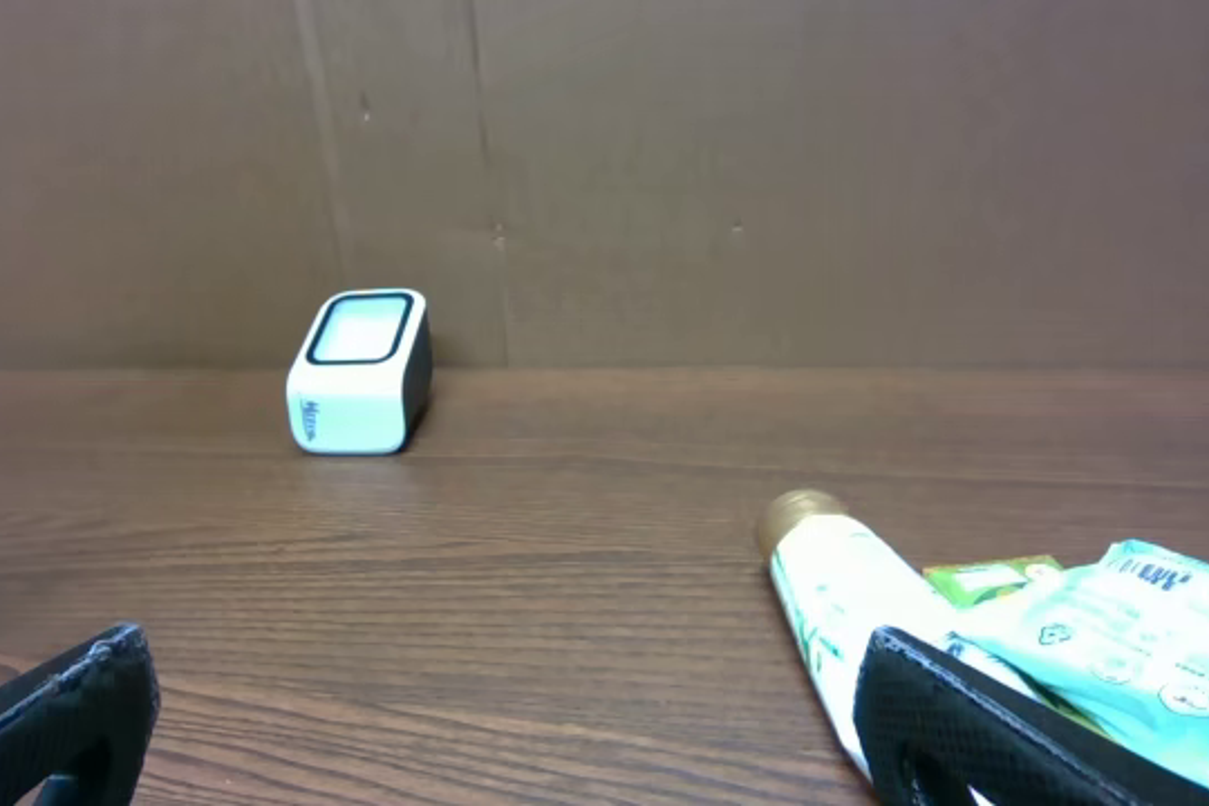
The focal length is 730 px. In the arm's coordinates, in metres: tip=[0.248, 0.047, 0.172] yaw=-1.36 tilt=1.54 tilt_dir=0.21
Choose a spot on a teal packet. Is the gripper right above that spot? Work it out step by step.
Teal packet: at (1113, 628)
Where the gripper would land: below the image
Offset right in the image ~ 0.192 m
Offset up in the image ~ 0.111 m
Image right, in the arm's axes = (cos(yaw), sin(yaw)) = (cos(-1.36), sin(-1.36)) = (0.209, -0.978)
Image up, in the arm's axes = (-sin(yaw), cos(yaw)) = (0.978, 0.209)
Move = offset right * image right + offset up * image up = 0.192 * (0.209, -0.978) + 0.111 * (0.978, 0.209) = (0.149, -0.165) m
Target = tip + move = (0.248, 0.047) + (0.149, -0.165) = (0.397, -0.118) m
Length of the move = sqrt(0.149**2 + (-0.165)**2) = 0.222 m
Lined up (within 0.02 m)? 0.222 >= 0.02, so no
